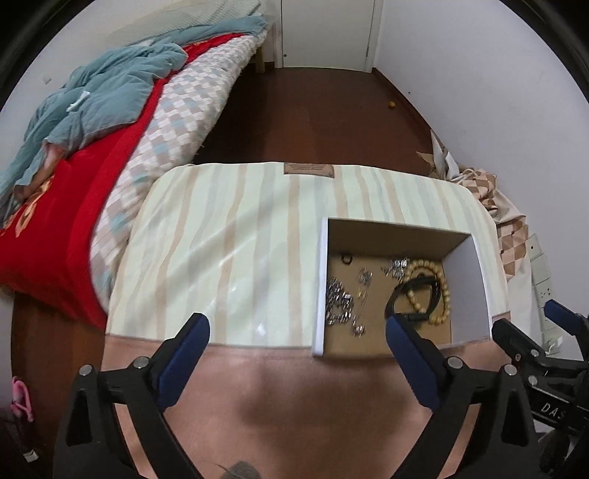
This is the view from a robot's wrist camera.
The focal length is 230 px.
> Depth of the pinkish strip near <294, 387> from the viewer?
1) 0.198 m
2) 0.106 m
1
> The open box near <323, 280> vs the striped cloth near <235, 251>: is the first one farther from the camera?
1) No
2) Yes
1
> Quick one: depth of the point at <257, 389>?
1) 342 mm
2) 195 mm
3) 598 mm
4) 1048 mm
2
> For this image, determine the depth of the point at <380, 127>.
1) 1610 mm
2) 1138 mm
2
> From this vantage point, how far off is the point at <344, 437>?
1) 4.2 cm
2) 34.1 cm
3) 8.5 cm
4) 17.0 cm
4
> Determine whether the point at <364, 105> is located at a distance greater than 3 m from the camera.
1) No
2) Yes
1
